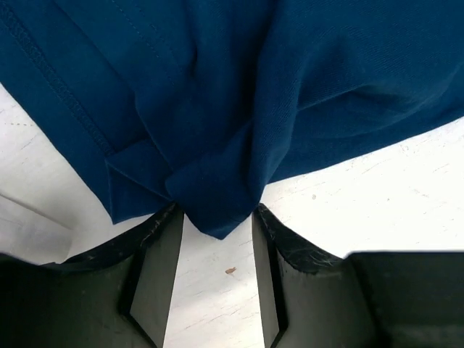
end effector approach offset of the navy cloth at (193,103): 3cm
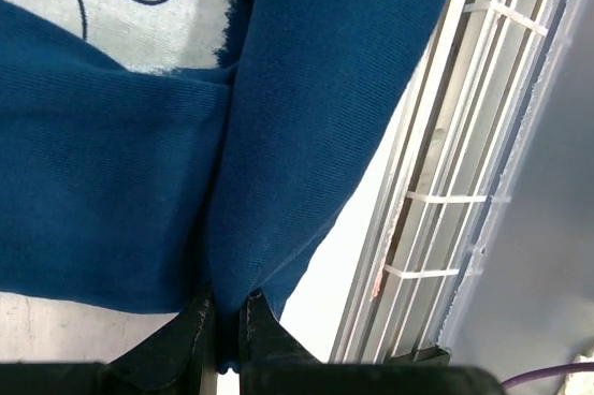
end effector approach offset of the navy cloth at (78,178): 1cm
